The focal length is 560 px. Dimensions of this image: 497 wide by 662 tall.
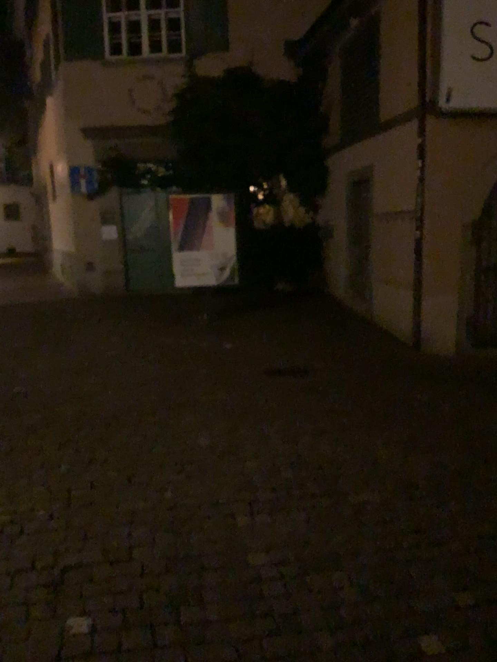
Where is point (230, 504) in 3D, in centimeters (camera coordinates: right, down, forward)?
(-9, 99, 307)

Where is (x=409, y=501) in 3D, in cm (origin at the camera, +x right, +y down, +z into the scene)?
(91, 100, 315)

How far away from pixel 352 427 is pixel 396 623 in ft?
7.10

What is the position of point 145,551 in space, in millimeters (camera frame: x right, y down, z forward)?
(-475, 1054, 2596)

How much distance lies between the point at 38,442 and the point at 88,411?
2.19 feet

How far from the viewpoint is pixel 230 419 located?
4418 mm

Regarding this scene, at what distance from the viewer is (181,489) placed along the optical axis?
10.6ft

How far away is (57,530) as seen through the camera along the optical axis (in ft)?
9.00

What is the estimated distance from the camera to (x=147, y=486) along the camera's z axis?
3.23 meters

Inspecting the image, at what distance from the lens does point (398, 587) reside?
7.92ft

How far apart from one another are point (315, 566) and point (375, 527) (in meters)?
0.49

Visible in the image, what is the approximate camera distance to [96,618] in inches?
84.6

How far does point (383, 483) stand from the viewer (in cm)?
337

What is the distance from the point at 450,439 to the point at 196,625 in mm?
2572

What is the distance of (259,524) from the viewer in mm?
2865

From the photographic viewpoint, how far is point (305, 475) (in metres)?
3.44

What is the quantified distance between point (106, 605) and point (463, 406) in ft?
11.7
